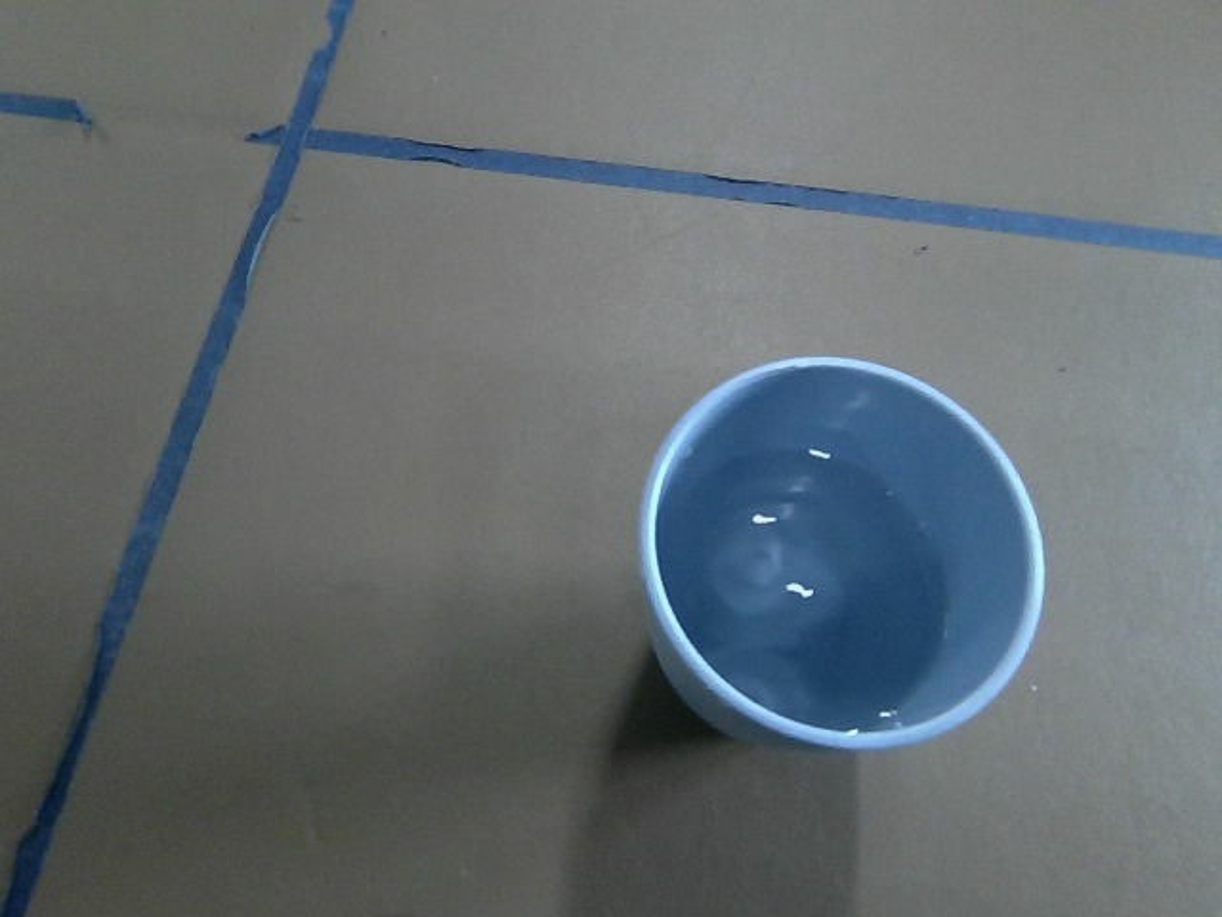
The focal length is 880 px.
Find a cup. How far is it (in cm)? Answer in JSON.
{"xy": [842, 549], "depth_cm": 24.9}
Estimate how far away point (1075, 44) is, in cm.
36.3
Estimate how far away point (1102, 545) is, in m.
0.28
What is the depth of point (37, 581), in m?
0.28
